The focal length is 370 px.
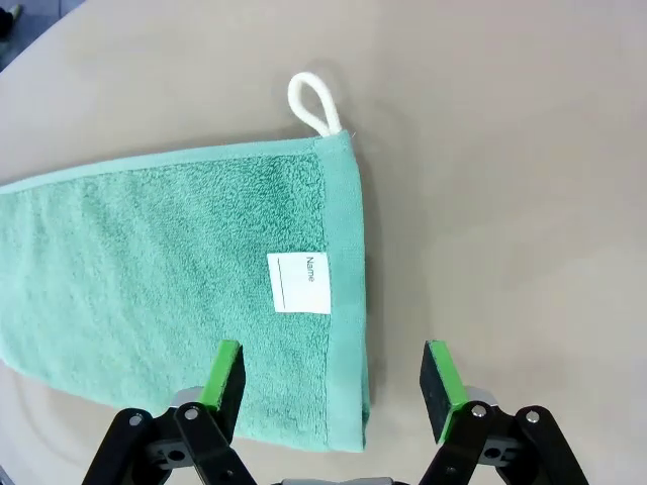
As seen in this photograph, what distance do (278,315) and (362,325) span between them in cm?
4.4

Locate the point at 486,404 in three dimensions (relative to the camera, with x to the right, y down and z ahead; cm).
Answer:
(4.7, 4.4, 9.2)

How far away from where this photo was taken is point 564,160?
5.87 inches

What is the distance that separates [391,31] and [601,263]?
6.30 inches

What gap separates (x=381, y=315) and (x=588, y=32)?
0.19m

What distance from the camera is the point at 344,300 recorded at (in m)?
0.18

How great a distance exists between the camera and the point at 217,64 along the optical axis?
0.548ft

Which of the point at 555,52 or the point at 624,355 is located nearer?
the point at 555,52

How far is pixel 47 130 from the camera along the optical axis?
0.20 meters

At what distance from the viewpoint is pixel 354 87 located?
160 mm

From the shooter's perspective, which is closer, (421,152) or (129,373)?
(421,152)

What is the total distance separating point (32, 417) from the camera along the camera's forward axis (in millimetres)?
312

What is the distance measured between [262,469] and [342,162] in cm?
22.6

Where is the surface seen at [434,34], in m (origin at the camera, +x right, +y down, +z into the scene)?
(0.051, -0.101, 0.146)

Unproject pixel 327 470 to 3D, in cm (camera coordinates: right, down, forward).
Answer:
(0.1, 15.5, 22.8)

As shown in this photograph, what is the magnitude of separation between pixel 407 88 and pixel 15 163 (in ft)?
0.95

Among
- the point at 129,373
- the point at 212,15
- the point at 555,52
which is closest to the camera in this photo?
the point at 555,52

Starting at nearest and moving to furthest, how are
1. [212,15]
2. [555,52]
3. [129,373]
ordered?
[555,52] < [212,15] < [129,373]

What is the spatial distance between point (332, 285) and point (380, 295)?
2.7cm

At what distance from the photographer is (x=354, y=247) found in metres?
0.17

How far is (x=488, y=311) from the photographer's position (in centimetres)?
17.7

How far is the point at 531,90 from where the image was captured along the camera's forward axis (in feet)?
0.47
